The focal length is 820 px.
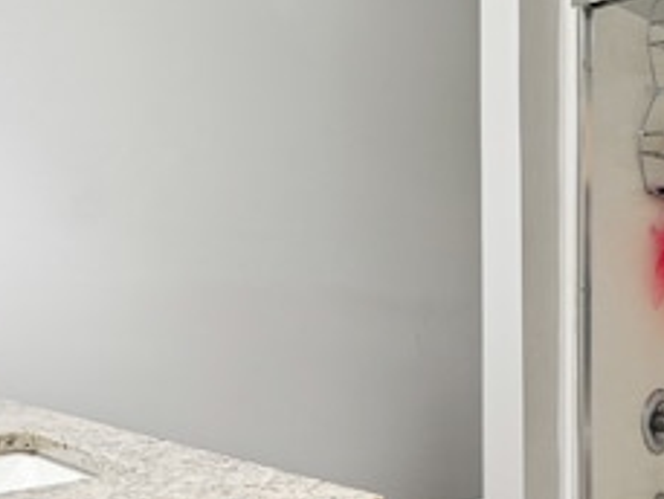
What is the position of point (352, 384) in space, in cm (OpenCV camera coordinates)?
(8, 44, 270)

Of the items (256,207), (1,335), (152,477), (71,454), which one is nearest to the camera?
(152,477)

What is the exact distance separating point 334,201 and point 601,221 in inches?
40.7

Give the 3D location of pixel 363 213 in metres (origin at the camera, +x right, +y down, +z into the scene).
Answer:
(0.12, -0.11, 2.77)

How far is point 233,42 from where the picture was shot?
2527mm

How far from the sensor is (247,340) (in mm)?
2503

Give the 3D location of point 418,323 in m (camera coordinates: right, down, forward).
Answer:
(0.31, 0.26, 2.89)

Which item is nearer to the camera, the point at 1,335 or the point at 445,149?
the point at 1,335

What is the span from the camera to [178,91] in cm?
243

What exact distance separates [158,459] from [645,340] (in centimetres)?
130

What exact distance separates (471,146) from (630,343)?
1317 millimetres

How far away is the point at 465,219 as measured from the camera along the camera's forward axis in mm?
3041

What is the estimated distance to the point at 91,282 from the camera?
7.49 feet

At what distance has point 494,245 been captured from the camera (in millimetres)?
1850

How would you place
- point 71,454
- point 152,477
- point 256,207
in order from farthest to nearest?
point 256,207, point 71,454, point 152,477

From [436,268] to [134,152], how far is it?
1070 millimetres

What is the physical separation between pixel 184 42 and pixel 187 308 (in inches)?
28.1

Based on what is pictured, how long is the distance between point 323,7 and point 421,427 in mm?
1405

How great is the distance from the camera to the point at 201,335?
242 centimetres

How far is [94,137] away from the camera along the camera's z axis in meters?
2.31

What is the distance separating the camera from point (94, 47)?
91.5 inches

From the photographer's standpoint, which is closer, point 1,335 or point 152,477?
point 152,477

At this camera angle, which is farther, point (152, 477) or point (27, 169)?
point (27, 169)
